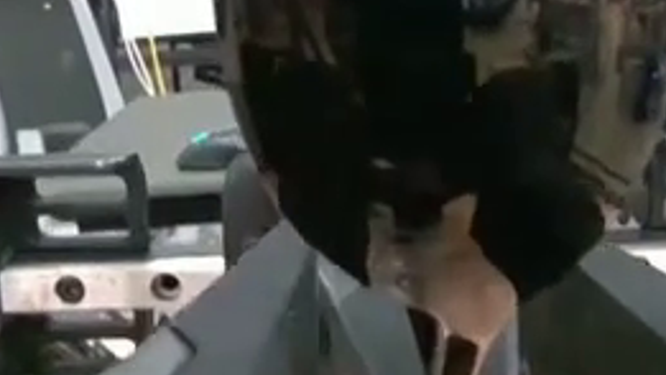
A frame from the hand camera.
Estimate the camera's range to the spot at (483, 39).

6.8 cm

Tell me the distance from the camera to the spot at (213, 269).

18.2 cm

Looking at this photo, what's the depth of the spot at (34, 47)?

205.2 cm

